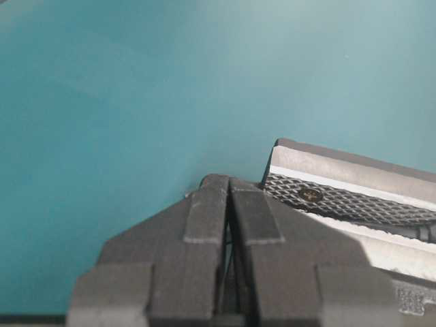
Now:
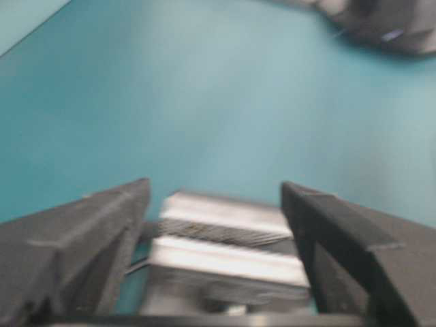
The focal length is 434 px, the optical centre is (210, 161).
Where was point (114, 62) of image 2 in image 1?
out of view
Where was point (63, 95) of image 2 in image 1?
[128, 14]
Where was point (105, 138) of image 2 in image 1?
[180, 72]
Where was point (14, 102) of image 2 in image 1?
[67, 18]
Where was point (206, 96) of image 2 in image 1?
[309, 29]
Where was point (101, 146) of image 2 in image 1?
[175, 82]
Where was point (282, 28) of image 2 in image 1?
out of view
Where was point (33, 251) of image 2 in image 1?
on the gripper
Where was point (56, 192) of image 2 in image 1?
[115, 136]
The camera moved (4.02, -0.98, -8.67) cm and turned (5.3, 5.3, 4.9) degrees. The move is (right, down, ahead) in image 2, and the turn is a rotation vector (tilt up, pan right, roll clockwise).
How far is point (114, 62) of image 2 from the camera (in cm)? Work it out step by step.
In image 1: out of view, so can't triangulate
Depth by eye: about 44.5 cm
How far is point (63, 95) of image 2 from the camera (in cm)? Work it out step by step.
In image 1: (128, 14)
Lens distortion: small
With the camera's turn undone = (128, 14) rotated by (-5.3, -5.3, -4.9) degrees = (78, 64)
Shift in y = 64 - 95 = -31 px
Pixels from centre = 64 - 161 = -97 px
Depth = (focal length * move down - pixels from centre * move ahead) / shift = (434 * (-0.98) - (-97) * (-8.67)) / (-31) = (-425.32 - 840.99) / (-31) = -1266.31 / (-31) = 40.8 cm
